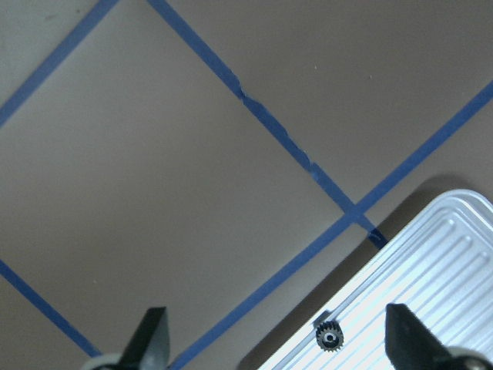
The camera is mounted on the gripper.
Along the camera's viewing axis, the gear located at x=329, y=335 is 28.9 cm out.
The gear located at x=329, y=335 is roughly 2.1 cm across.
